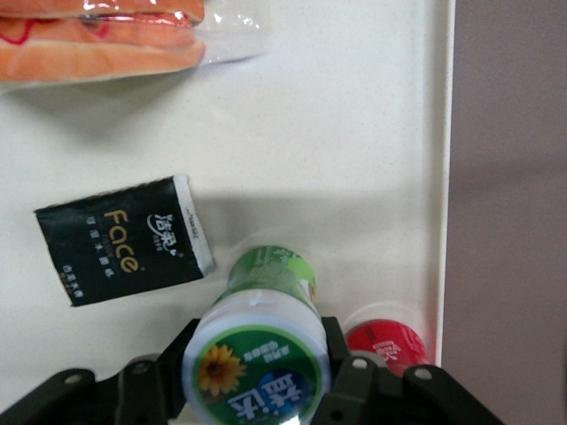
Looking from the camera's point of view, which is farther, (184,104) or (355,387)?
(184,104)

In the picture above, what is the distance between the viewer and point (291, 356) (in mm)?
115

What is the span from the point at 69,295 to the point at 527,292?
255 millimetres

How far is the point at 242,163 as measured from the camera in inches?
7.35

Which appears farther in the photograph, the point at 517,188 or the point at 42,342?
the point at 42,342

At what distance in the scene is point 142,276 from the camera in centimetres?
17.0

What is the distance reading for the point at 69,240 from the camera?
0.162 m

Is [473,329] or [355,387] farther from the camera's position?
[473,329]

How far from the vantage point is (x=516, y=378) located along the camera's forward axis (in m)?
0.214

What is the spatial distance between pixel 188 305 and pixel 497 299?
18.6cm

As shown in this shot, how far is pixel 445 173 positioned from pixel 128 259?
0.172 m

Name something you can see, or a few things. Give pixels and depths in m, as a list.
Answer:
- black packet (123,238): 0.165 m
- tray (373,133): 0.183 m
- green gum (261,341): 0.115 m

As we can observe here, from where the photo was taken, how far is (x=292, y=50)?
0.175 m

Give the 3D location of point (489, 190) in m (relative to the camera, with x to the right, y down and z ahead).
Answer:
(0.114, -0.013, 0.190)

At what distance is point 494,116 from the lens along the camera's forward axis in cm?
18.2

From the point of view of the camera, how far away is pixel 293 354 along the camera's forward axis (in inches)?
4.53

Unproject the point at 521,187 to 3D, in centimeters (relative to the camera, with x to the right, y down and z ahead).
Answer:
(13.1, -1.4, 19.0)

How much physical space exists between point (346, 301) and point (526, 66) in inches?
6.28
